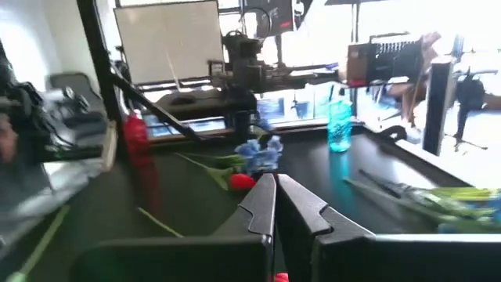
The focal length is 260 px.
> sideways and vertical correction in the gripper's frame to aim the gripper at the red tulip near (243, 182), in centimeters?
Shift 3.4 cm left and 18.4 cm down.
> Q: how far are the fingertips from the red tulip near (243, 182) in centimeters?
Looks like 37.2 cm.
